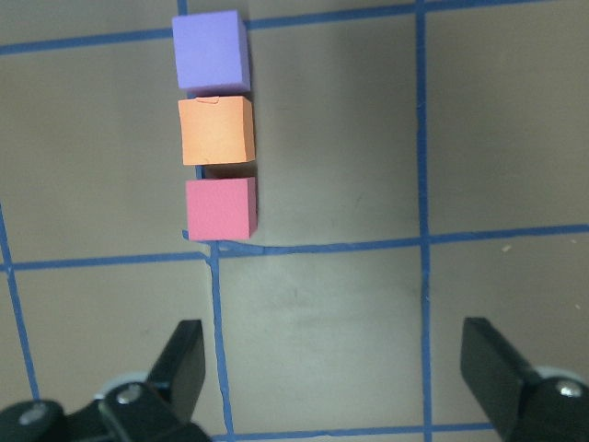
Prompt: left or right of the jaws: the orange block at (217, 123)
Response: left

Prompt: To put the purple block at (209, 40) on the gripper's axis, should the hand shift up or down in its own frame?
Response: up

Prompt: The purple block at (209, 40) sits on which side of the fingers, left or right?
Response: left

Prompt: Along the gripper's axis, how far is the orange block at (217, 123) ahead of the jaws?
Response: approximately 249mm

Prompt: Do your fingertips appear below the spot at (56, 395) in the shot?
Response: no

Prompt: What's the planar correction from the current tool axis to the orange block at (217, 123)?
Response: left by 94mm, then up by 75mm

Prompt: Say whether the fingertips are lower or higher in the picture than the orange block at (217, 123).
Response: lower

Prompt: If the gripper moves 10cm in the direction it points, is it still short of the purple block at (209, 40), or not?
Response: yes

